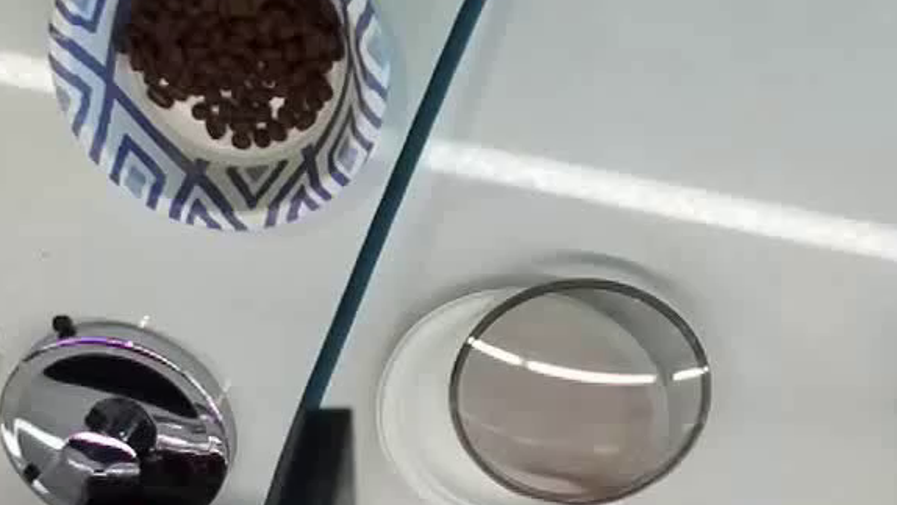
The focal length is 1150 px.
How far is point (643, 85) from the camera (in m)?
0.53
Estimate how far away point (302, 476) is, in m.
0.14
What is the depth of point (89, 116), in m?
0.51
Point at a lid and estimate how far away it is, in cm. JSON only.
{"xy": [580, 372], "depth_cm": 59.4}
